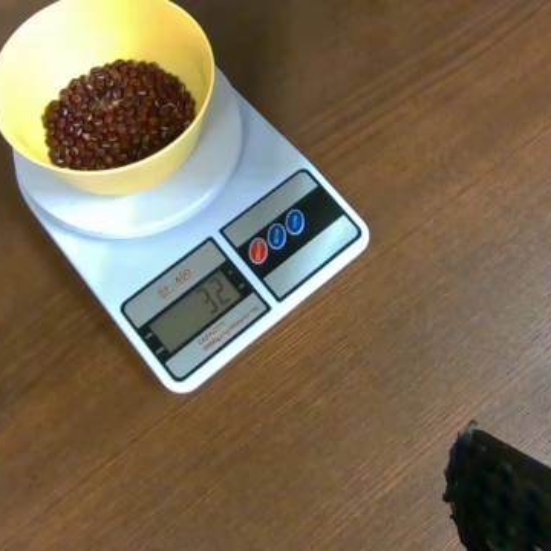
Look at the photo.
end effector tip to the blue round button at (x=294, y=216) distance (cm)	22.1
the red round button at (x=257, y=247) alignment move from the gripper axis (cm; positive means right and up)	(1.9, -4.2)
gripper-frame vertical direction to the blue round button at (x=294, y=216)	down
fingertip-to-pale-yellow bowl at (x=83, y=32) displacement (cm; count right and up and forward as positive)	(-8.5, 7.3, 25.6)
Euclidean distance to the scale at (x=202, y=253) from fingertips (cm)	20.4
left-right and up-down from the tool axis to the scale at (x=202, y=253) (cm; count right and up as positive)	(-1.3, -4.5)
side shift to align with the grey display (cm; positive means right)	-0.9
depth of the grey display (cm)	28.7
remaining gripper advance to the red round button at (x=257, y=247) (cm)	20.3
